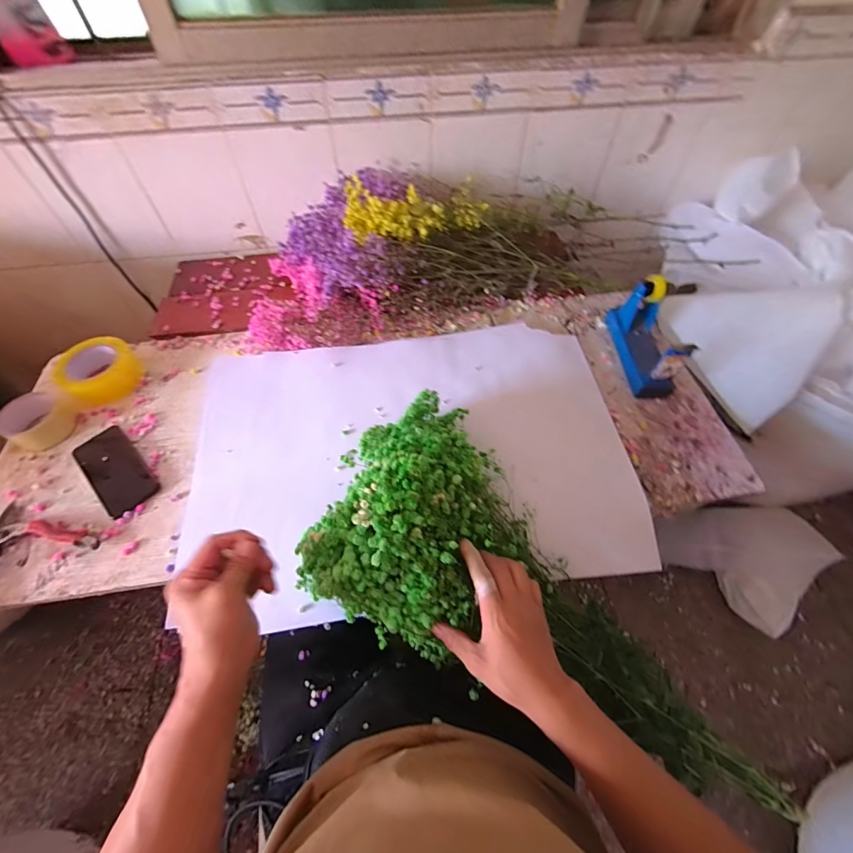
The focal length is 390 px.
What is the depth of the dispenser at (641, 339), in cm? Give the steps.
Opposite edges: (630, 293), (672, 393)
True size across the view ~ 19.1 cm
Size in pixels = sqrt((672 - 630)**2 + (393 - 293)**2) = 108 px
Depth = focal length * true size / size in pixels = 390 * 19.1 / 108 = 69.0 cm
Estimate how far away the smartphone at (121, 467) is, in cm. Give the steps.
Opposite edges: (95, 436), (138, 506)
True size across the view ~ 12.9 cm
Size in pixels = sqrt((138 - 95)**2 + (506 - 436)**2) = 82 px
Depth = focal length * true size / size in pixels = 390 * 12.9 / 82 = 61.4 cm
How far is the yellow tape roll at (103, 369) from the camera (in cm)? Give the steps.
Opposite edges: (57, 391), (136, 354)
True size across the view ~ 15.6 cm
Size in pixels = sqrt((136 - 57)**2 + (391 - 354)**2) = 87 px
Depth = focal length * true size / size in pixels = 390 * 15.6 / 87 = 69.9 cm
